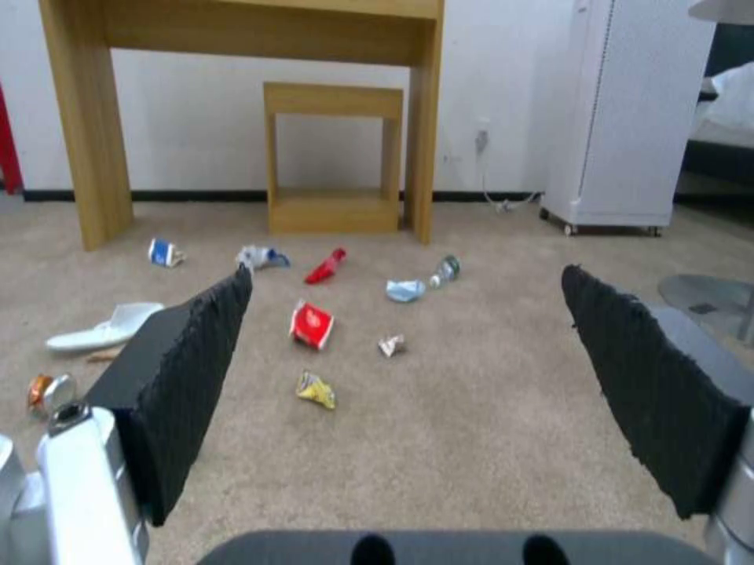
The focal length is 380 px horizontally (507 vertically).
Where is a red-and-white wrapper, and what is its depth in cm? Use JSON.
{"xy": [312, 322], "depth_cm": 98.9}
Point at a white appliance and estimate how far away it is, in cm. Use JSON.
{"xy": [629, 83], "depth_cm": 163.2}
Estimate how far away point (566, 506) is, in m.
0.634
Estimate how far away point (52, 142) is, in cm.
181.9
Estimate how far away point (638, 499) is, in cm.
65.0
